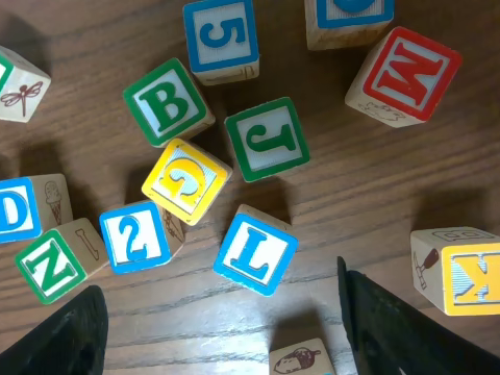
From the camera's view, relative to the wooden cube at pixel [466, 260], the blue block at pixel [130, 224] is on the left.
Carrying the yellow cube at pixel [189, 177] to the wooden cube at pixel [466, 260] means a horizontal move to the right in the frame.
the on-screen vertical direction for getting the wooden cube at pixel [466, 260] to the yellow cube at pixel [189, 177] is up
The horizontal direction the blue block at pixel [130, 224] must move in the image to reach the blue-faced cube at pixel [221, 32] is right.
